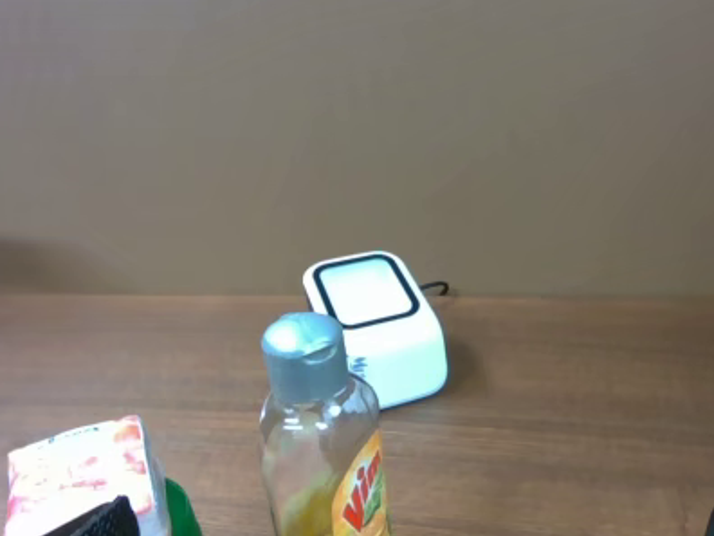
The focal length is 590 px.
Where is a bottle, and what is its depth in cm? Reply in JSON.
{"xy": [323, 466], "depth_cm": 22.8}
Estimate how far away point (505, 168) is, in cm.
56.7
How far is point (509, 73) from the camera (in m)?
0.526
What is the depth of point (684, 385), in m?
0.455
